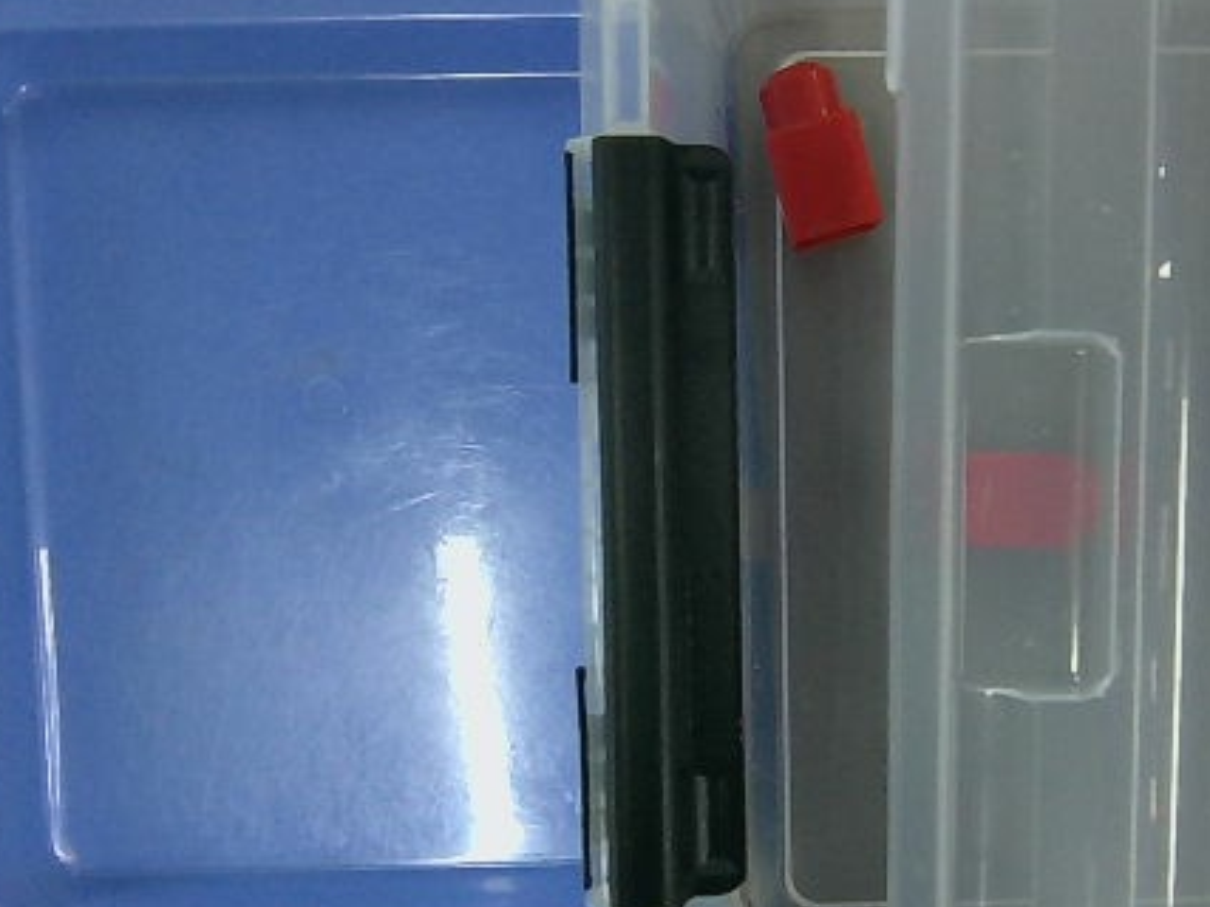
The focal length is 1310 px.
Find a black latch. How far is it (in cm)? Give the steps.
Location: (664, 262)
Endpoints: (601, 526), (737, 524)
Size in pixels = √((737 − 601)² + (526 − 524)²) = 136 px
Real size ≈ 3.2 cm
Depth = focal length × real size ÷ size in pixels = 1310 × 3.2 ÷ 136 = 30.8 cm
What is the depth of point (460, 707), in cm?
47.5
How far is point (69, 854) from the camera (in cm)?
47.5
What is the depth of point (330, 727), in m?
0.47
